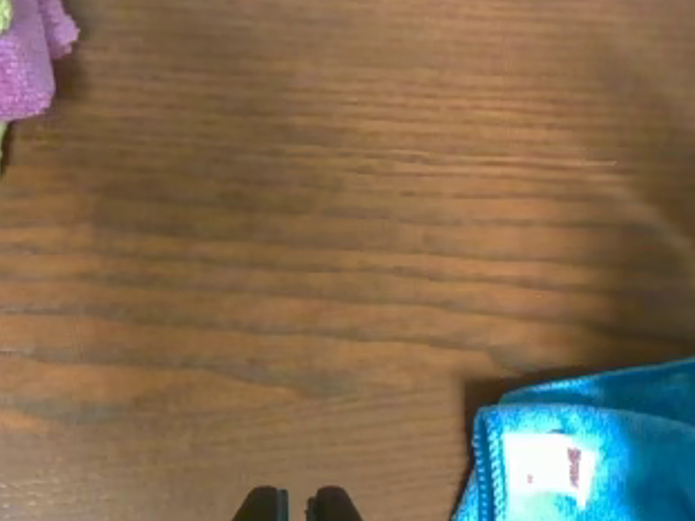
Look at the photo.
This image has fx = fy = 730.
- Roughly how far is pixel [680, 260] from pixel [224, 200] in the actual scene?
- My estimate is 20.4 centimetres.
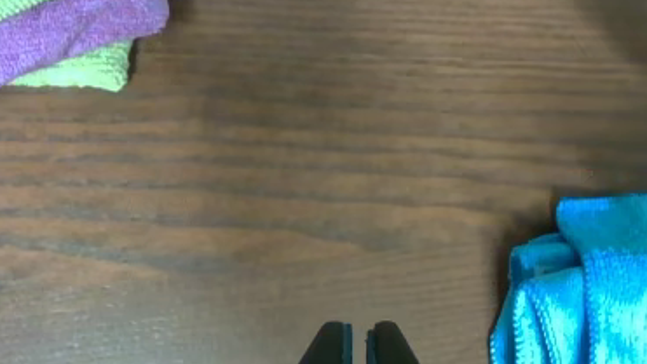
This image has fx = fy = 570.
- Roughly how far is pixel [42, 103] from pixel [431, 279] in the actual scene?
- My estimate is 19.3 centimetres.
